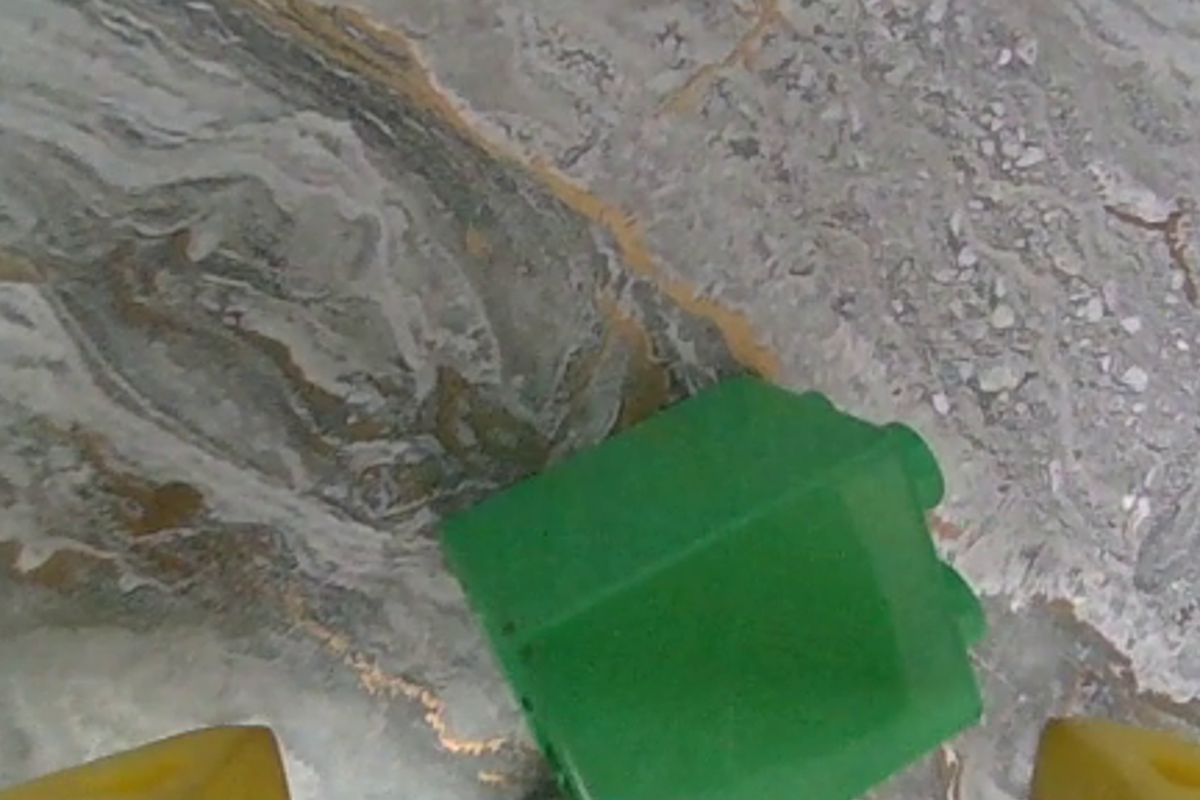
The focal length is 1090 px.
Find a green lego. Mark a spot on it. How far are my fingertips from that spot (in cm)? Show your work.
Where the fingertips would meet: at (653, 783), depth ≈ 9.3 cm
Green lego: at (720, 606), depth ≈ 9.2 cm
Ahead = object depth − fingertip depth = 9.2 − 9.3 = -0.1 cm
Right of the fingertips ≈ 0.6 cm
Down from the fingertips ≈ -1.5 cm
Total distance = √(ahead² + right² + down²) = √((-0.1)² + 0.6² + (-1.5)²) = 1.6 cm
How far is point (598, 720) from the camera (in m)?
0.089
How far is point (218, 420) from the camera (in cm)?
10.5
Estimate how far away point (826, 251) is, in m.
0.125
